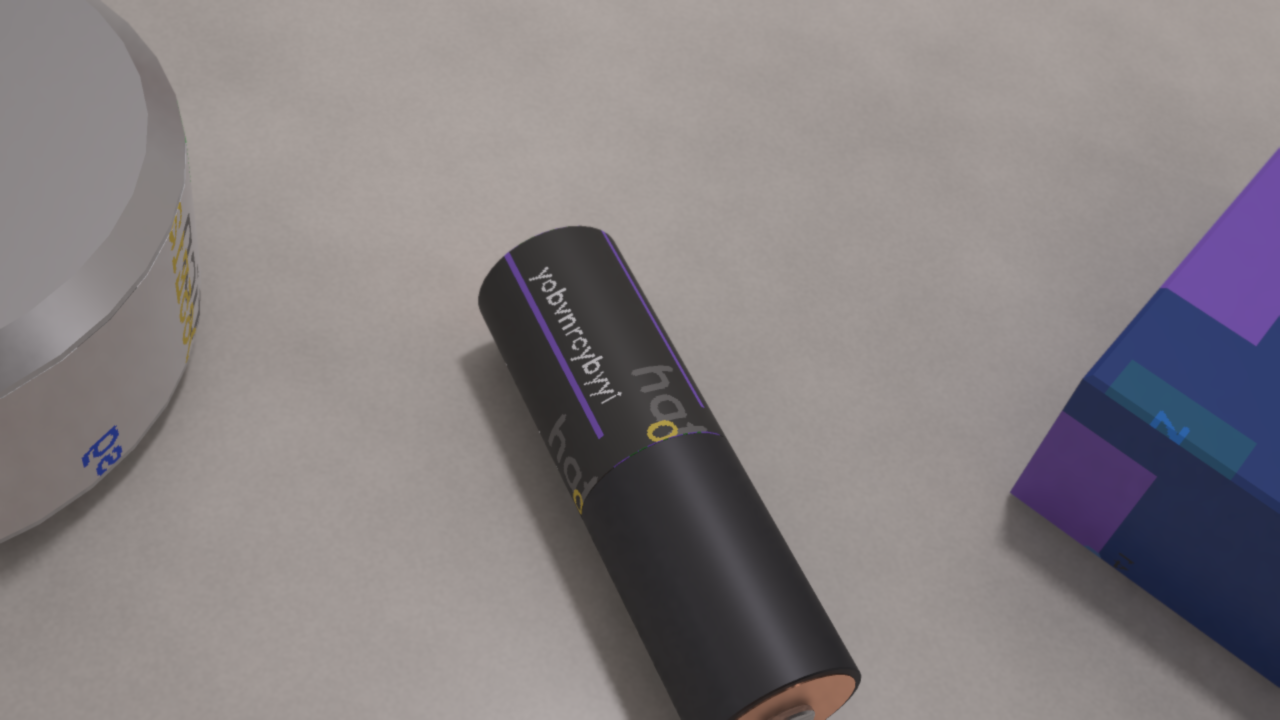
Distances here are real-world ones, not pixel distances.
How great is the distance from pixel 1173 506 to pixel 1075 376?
0.039 m

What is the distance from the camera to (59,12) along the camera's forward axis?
0.192m

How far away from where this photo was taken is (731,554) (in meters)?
0.175

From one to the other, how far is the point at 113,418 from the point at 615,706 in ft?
0.229

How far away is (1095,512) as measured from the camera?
0.666 feet

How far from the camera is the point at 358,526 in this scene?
19.3 centimetres

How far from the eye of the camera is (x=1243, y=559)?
7.50 inches

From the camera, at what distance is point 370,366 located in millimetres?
209

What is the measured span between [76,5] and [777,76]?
116 millimetres

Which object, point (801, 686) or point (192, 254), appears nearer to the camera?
point (801, 686)

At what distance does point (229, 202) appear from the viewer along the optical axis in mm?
223

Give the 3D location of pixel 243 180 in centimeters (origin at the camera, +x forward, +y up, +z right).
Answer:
(22.6, 2.7, -5.9)

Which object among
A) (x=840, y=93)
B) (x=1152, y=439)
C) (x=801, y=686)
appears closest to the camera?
(x=801, y=686)

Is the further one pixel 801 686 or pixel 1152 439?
pixel 1152 439

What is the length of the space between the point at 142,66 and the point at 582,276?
6.1 cm

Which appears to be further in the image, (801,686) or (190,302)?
(190,302)

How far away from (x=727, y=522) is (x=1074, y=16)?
0.497 ft

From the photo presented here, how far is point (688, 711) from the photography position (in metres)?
0.172

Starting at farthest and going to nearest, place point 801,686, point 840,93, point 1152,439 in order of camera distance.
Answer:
point 840,93, point 1152,439, point 801,686

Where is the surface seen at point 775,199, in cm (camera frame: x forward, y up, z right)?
(24.1, 2.6, 2.2)

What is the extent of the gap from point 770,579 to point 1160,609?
0.210 ft

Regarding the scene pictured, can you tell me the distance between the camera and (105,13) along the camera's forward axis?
19.5 cm

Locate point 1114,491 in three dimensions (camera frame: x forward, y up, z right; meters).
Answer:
(0.198, -0.017, 0.062)
